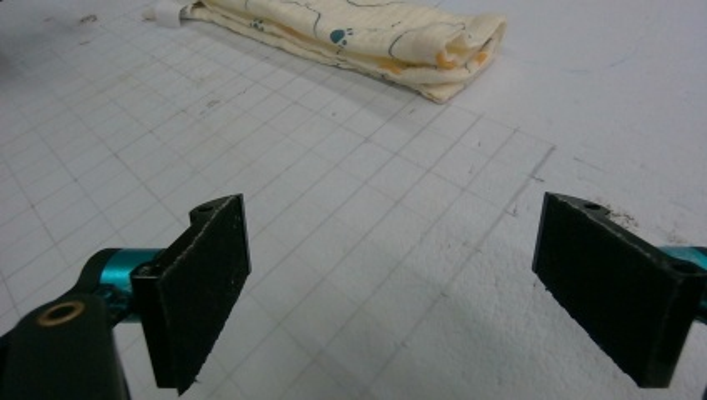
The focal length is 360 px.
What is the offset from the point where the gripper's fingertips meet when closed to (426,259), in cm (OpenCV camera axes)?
(2.0, 1.7, 3.0)

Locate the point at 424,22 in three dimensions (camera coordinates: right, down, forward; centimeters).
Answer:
(4.3, -10.8, 21.9)

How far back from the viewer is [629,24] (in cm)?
22.6

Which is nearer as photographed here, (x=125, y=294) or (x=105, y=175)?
(x=125, y=294)

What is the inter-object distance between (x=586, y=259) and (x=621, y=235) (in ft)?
0.03

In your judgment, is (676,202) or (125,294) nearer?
(125,294)

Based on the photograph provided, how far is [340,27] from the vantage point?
0.22 meters

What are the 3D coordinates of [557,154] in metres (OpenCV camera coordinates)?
(0.095, -0.021, 0.167)

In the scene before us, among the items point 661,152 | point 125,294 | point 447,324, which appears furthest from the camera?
point 661,152

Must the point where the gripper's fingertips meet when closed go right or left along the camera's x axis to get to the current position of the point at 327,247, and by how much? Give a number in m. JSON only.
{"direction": "left", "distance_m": 0.019}

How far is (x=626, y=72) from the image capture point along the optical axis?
19.8cm

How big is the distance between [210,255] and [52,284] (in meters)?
0.13

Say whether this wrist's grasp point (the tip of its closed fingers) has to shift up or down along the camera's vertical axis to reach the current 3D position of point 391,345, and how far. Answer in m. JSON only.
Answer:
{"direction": "down", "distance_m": 0.044}

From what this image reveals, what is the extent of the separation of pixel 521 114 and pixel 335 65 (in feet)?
0.39

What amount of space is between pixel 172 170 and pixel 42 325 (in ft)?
0.51

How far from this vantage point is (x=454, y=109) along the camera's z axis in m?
0.20

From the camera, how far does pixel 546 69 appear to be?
209 mm

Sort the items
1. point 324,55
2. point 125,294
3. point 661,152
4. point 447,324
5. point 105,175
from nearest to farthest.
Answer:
point 125,294
point 447,324
point 661,152
point 105,175
point 324,55

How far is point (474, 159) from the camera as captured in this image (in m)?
0.17

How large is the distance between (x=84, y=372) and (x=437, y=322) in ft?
0.34

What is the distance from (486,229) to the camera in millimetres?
148

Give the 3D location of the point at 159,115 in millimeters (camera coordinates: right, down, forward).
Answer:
(-125, -54, 232)

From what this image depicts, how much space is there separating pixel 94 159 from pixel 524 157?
238 mm

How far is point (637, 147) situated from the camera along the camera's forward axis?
0.16m

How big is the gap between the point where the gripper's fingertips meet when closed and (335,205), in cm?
5.6

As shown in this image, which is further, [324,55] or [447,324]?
[324,55]

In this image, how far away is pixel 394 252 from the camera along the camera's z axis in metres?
0.15
